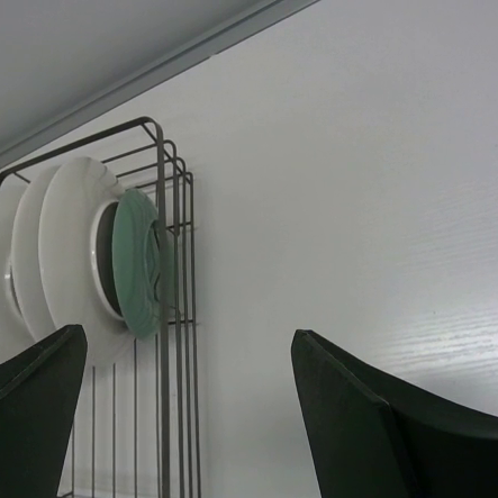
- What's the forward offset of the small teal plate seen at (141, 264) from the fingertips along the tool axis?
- 18.7 centimetres
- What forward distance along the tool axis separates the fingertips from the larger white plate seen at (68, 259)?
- 16.5 centimetres
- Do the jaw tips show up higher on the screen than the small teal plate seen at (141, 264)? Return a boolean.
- False
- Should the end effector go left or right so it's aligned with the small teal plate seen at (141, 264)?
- Left
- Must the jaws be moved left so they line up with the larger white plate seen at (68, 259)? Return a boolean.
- True
